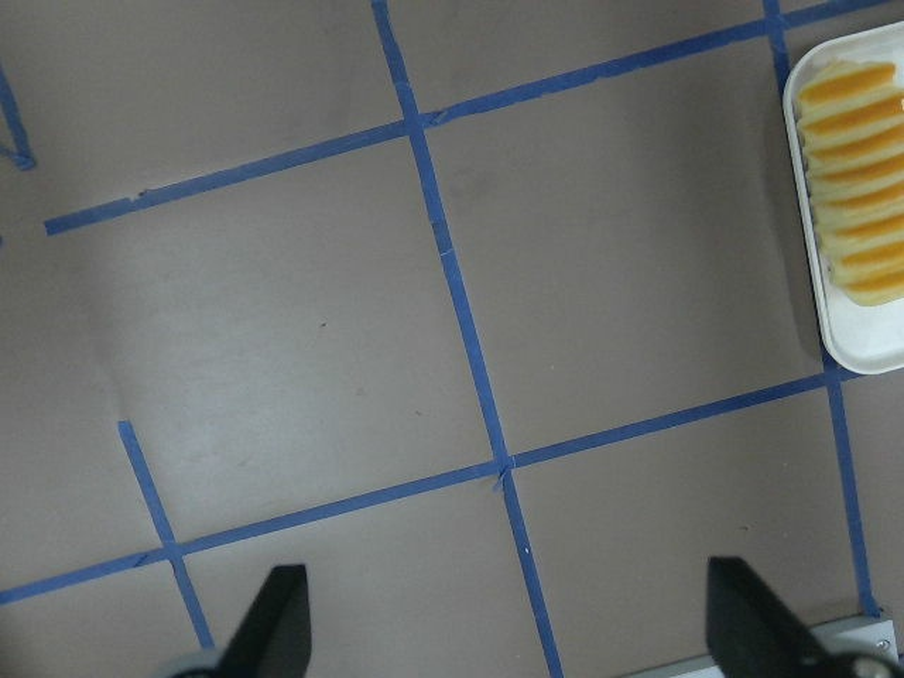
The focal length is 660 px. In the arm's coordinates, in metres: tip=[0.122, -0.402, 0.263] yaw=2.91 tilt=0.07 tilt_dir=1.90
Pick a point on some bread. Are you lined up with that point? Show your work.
Bread: at (852, 105)
Going straight down, the gripper lands at: (458, 354)
Error right in the image: about 0.234 m
Error up in the image: about 0.150 m
Image right, in the arm's axes = (cos(yaw), sin(yaw)) = (cos(2.91), sin(2.91)) = (-0.973, 0.230)
Image up, in the arm's axes = (-sin(yaw), cos(yaw)) = (-0.230, -0.973)
Move = error right * image right + error up * image up = 0.234 * (-0.973, 0.230) + 0.150 * (-0.230, -0.973) = (-0.262, -0.092) m
Goal = tip + move = (0.122, -0.402) + (-0.262, -0.092) = (-0.140, -0.494) m
Distance to move = sqrt((-0.262)^2 + (-0.092)^2) = 0.278 m
Lined up (within 0.02 m)? 0.278 >= 0.02, so no
